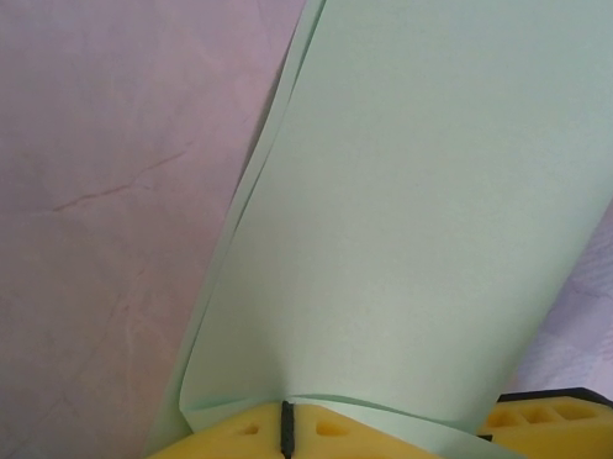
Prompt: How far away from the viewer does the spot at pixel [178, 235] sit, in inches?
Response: 2.6 inches

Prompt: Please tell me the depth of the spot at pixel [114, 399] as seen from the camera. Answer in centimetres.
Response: 6.6 centimetres

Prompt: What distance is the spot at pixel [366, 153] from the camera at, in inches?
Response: 3.2 inches

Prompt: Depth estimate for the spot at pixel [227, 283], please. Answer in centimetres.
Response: 7.4 centimetres

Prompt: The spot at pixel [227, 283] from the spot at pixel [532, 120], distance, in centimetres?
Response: 7.5 centimetres

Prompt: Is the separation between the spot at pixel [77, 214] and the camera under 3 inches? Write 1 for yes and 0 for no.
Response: 1

